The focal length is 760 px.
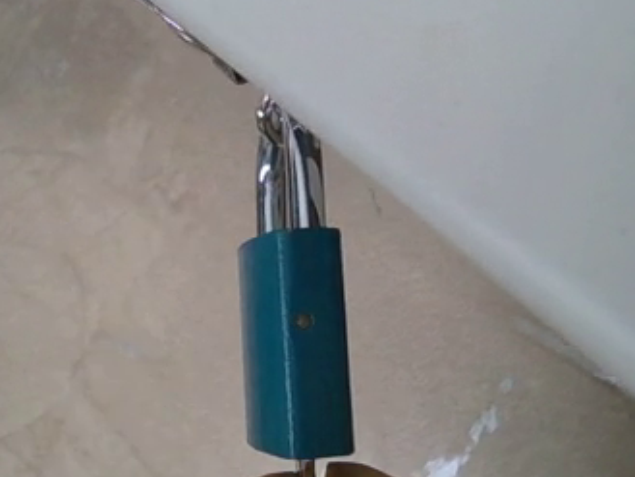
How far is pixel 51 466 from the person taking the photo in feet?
0.683

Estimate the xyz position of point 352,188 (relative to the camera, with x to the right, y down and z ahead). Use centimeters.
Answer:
(0.8, -1.1, 16.8)

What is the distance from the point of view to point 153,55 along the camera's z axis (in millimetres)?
224

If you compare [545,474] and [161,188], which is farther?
[161,188]

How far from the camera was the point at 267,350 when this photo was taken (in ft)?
0.264

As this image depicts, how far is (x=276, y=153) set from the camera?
86 millimetres

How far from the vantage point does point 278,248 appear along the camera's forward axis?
0.081 meters

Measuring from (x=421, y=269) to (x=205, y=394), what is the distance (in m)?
0.063

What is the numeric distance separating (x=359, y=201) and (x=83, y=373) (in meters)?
0.097

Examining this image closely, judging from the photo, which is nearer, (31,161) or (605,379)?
(605,379)

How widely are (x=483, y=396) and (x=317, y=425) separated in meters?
0.068

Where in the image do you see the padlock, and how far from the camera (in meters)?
(294, 338), 0.079 meters

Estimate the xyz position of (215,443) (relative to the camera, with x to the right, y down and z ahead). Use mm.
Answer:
(-23, 47, 175)

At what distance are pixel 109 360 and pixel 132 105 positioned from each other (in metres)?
0.075

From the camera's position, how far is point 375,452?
0.149 meters

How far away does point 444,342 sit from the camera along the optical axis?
14.5 centimetres

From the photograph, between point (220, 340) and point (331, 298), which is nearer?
point (331, 298)

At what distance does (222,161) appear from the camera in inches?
7.67

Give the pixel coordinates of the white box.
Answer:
[568,6]
